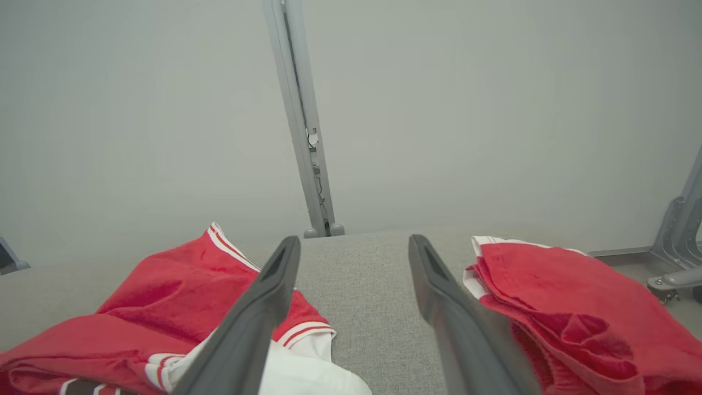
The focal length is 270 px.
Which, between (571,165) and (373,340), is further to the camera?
(571,165)

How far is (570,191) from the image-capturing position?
2.281ft

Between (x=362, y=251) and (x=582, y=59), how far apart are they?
651 millimetres

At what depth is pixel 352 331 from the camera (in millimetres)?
253

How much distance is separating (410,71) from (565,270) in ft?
1.71

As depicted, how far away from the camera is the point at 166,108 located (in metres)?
0.62

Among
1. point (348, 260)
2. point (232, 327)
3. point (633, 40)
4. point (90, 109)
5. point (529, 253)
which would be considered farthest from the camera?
point (90, 109)

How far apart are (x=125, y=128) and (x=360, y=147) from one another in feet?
1.88

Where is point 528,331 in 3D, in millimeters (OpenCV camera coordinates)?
(124, 78, 185)

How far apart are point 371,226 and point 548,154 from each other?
47.6 cm

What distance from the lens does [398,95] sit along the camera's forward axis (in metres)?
0.61

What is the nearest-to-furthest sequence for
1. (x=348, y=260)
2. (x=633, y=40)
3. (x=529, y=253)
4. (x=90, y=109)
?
(x=529, y=253) < (x=348, y=260) < (x=633, y=40) < (x=90, y=109)

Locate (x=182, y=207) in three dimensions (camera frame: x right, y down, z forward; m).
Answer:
(-0.455, -0.031, 0.734)

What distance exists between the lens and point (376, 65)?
58.7 cm

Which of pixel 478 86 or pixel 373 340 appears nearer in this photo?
pixel 373 340

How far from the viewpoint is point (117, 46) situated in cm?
56.7

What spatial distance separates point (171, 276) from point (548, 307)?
0.937 feet

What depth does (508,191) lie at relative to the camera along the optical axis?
703 mm

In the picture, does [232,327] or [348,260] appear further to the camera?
[348,260]

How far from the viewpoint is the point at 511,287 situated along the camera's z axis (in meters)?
0.21

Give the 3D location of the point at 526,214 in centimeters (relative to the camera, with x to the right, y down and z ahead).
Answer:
(47.9, -1.1, 73.0)

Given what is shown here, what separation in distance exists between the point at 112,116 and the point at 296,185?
0.46 metres

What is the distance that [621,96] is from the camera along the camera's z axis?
0.59m
